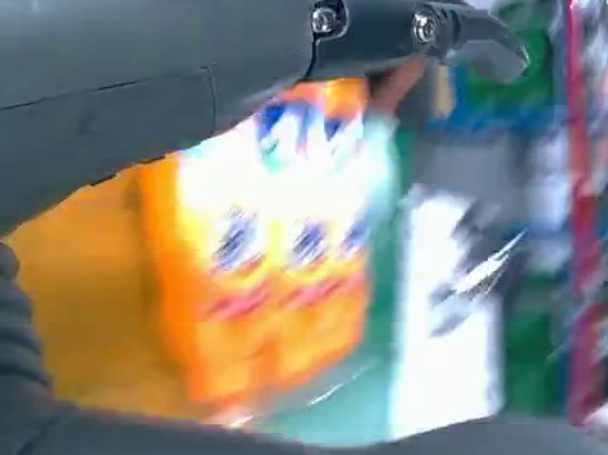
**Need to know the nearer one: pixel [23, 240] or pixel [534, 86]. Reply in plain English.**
Of pixel [23, 240] and pixel [534, 86], the shallower in depth is pixel [23, 240].

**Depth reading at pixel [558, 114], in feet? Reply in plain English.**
Pixel [558, 114] lies at roughly 7.1 ft from the camera.

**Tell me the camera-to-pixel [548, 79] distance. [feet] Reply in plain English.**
Pixel [548, 79] sits 7.1 ft from the camera.

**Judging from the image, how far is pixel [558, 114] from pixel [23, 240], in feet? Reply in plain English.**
The Euclidean distance from pixel [558, 114] to pixel [23, 240] measures 7.4 ft.

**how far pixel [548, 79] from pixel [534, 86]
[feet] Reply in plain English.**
The distance separating pixel [548, 79] and pixel [534, 86] is roughly 0.2 ft.

